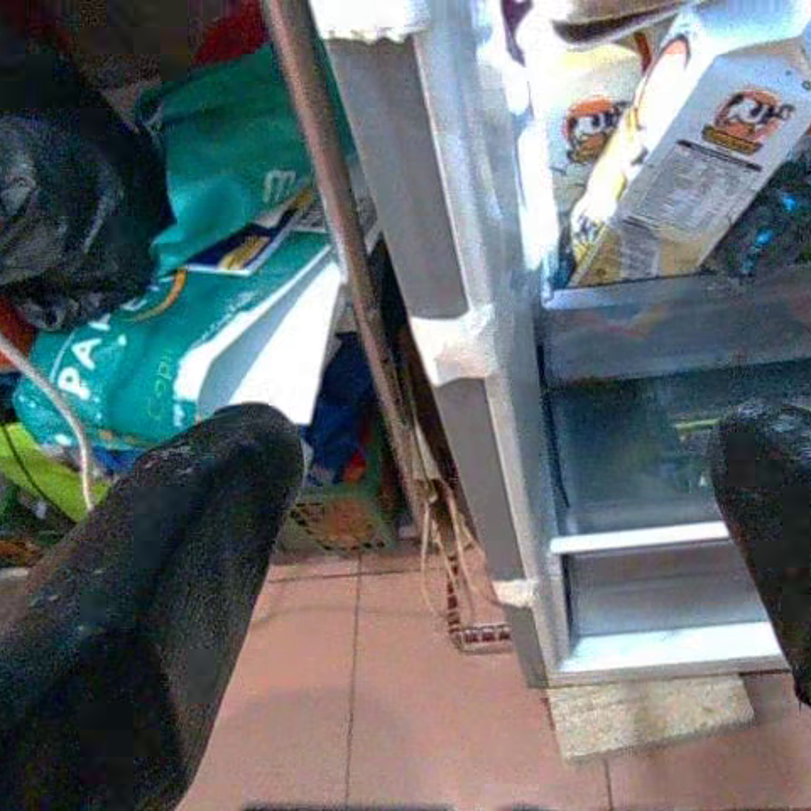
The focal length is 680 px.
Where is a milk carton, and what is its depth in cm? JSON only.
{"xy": [730, 93], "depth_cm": 33.0}
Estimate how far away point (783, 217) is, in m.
0.389
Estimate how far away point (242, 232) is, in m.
0.522
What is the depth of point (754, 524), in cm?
8.7
